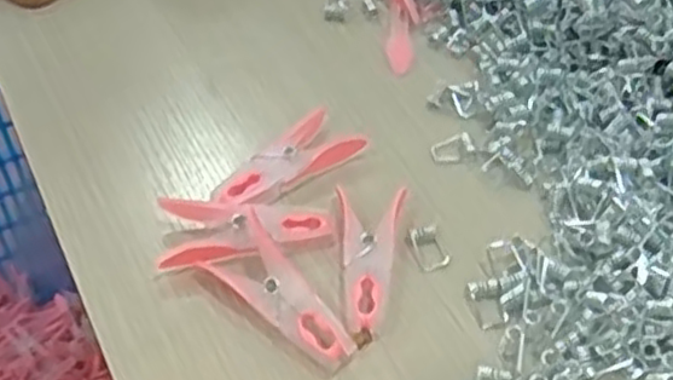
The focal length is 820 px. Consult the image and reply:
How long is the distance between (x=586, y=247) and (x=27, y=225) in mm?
962

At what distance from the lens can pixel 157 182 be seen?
41.3 cm

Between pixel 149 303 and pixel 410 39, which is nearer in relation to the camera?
pixel 149 303

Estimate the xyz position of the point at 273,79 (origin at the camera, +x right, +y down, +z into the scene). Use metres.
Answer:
(-0.036, -0.064, 0.476)

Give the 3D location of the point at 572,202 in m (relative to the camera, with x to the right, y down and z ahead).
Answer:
(0.113, 0.006, 0.387)

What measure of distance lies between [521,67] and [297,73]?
128 mm

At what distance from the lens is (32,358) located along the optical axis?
3.165 feet

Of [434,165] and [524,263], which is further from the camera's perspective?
[434,165]

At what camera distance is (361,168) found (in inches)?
16.39

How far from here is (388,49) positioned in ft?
1.557

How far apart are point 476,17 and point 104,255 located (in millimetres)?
252

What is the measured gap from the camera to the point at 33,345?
3.212ft

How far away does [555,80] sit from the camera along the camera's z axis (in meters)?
0.439

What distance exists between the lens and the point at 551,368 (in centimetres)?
32.5

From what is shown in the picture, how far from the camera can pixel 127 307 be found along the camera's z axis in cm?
35.6

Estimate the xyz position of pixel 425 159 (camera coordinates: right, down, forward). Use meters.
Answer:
(0.046, -0.016, 0.421)

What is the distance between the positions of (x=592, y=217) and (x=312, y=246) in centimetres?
13.2

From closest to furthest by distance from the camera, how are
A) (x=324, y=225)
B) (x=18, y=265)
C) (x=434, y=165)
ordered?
(x=324, y=225) → (x=434, y=165) → (x=18, y=265)

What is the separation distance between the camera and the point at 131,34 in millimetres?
498

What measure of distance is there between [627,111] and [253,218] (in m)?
0.198

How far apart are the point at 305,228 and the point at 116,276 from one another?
8.5cm

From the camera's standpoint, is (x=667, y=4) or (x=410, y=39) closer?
(x=667, y=4)

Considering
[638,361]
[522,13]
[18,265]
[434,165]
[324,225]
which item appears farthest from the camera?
[18,265]
